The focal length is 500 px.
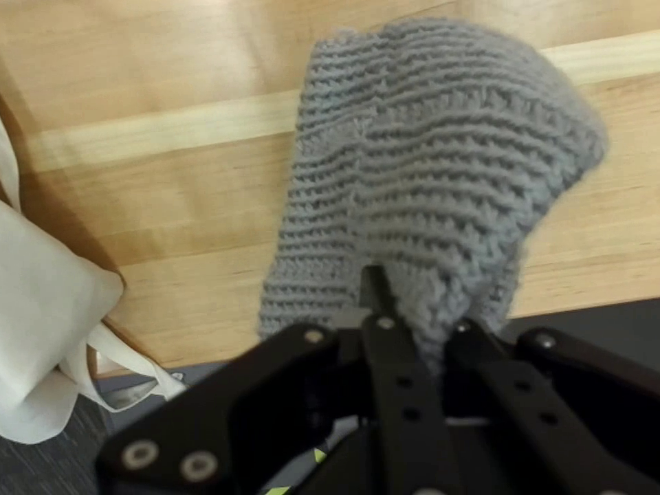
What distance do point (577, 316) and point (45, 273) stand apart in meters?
0.405

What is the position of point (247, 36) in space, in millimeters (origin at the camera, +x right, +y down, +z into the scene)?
(-52, -134, 317)

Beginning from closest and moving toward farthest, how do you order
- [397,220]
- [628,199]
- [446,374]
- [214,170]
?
[446,374] < [397,220] < [214,170] < [628,199]

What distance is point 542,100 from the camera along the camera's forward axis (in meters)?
0.145

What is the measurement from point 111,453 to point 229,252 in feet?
0.975

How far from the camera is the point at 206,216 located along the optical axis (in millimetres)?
360

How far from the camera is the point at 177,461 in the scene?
0.265 ft

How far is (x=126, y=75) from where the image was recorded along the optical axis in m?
0.318

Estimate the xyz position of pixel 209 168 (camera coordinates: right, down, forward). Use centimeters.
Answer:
(-8.4, -5.5, 34.7)

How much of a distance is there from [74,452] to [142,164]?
1609mm

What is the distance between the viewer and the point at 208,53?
31.8 cm

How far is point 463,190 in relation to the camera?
0.142 meters

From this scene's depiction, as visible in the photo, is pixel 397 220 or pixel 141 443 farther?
pixel 397 220

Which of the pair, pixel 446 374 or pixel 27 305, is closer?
pixel 446 374

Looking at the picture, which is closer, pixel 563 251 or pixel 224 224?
pixel 224 224

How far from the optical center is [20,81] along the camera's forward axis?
0.314 metres

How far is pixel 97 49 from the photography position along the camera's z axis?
0.311 metres

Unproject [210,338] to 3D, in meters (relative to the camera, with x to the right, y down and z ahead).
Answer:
(-0.096, 0.073, 0.400)

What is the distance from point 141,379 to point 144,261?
112mm

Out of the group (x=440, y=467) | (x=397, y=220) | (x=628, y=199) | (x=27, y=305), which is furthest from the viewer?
(x=628, y=199)

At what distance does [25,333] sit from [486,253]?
0.925 feet

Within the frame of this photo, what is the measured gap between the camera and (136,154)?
1.110 feet
